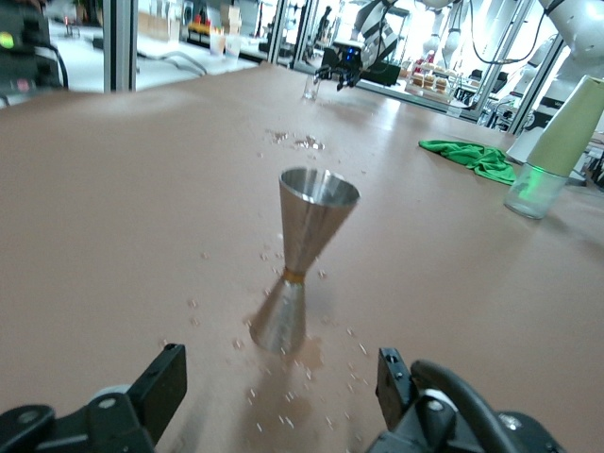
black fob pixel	Black fob not found
jigger (x, y)	307,256
